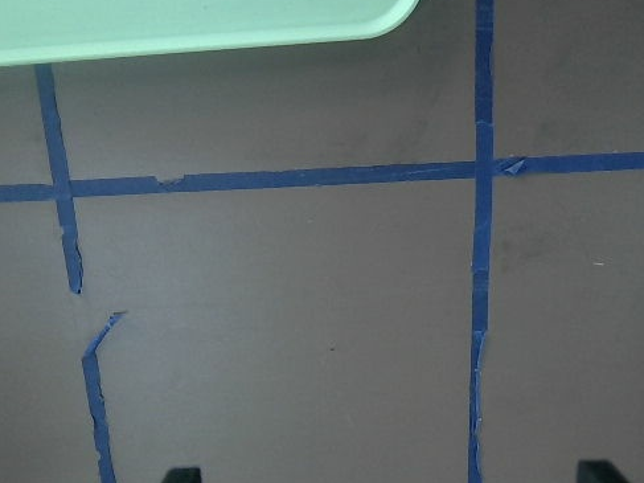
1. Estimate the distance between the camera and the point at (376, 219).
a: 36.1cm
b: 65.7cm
a: 36.1cm
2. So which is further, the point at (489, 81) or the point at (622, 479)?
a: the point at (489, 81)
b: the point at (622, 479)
a: the point at (489, 81)
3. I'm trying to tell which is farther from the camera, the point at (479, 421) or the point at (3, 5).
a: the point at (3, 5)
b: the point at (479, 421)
b: the point at (479, 421)
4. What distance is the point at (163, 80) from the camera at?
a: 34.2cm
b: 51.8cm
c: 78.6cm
a: 34.2cm
